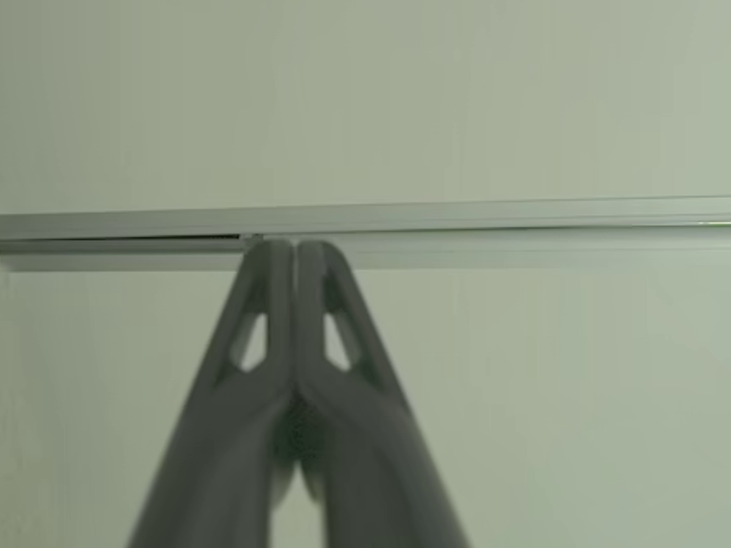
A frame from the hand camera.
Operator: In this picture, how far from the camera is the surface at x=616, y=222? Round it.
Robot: 79 cm.
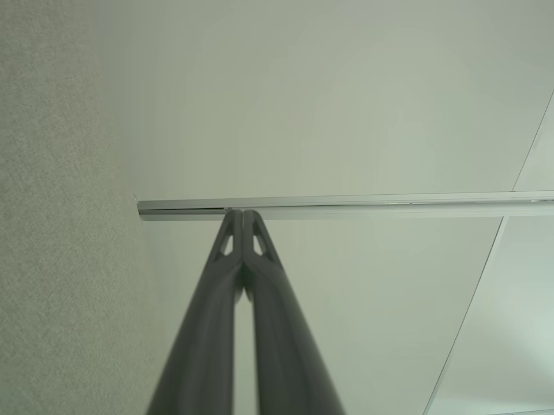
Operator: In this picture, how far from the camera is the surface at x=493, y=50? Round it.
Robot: 63 cm.
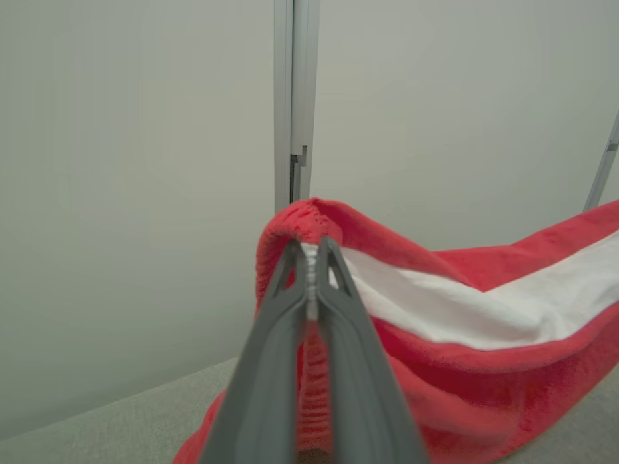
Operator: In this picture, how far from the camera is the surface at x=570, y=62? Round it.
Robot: 73 cm.
